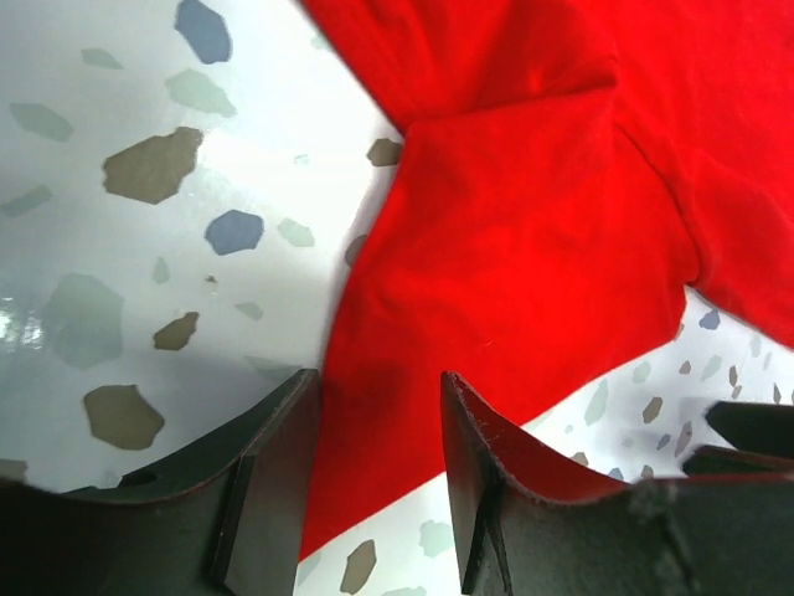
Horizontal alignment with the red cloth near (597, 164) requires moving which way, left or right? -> Right.
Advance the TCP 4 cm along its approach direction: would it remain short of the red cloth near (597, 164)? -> Yes.
